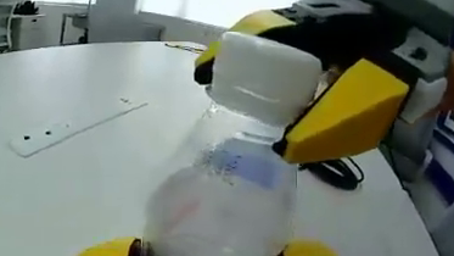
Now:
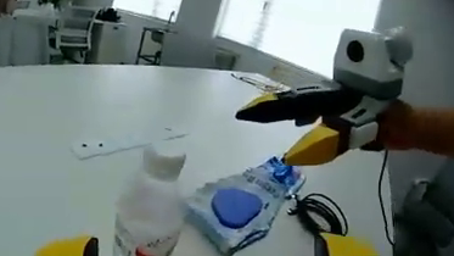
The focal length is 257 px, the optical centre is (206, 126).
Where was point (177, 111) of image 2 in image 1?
[125, 82]
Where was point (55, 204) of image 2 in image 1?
[7, 235]
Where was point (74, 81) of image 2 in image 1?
[3, 71]
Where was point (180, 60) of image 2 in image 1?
[108, 38]
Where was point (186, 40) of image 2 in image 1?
[109, 20]
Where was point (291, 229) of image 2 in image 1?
[310, 183]
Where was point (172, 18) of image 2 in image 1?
[91, 1]
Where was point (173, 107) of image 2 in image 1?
[119, 79]
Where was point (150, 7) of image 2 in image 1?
out of view
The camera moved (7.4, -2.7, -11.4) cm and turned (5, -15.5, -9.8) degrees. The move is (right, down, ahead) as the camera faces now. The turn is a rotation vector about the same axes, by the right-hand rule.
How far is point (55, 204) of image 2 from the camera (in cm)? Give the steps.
In image 1: (7, 235)
Lens distortion: too large to triangulate
Depth by eye ≈ 30.2 cm
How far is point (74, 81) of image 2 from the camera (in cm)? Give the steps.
In image 1: (3, 71)
Lens distortion: too large to triangulate
Depth by eye ≈ 75.2 cm
